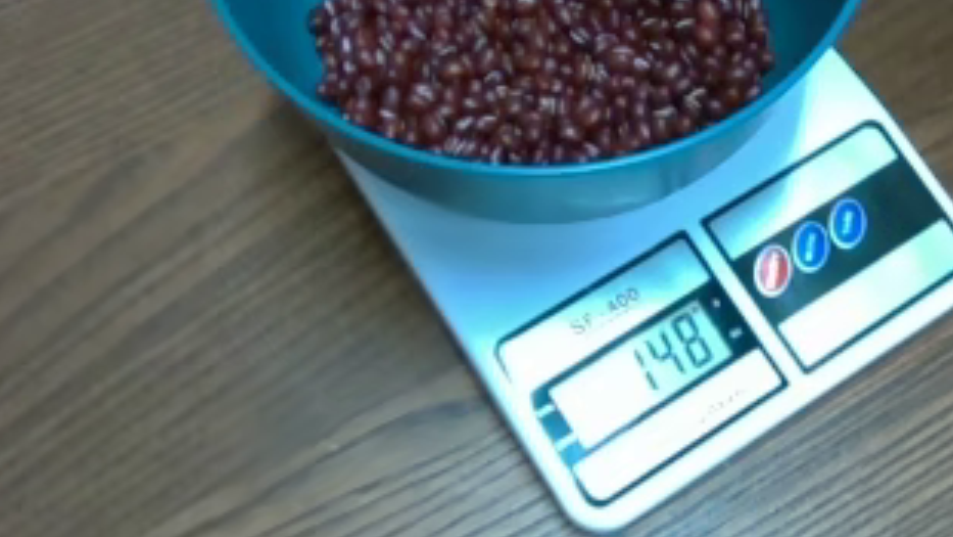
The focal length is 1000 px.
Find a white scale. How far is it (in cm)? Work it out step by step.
Location: (660, 323)
Opposite edges: (466, 358), (873, 96)
Size in the image = √((873 - 466)² + (358 - 96)²) = 484 px
Actual size ≈ 15.2 cm
Depth = focal length × actual size / size in the image = 1000 × 15.2 / 484 = 31.4 cm
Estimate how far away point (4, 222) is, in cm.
31.8
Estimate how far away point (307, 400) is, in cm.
30.0
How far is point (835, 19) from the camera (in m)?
0.23
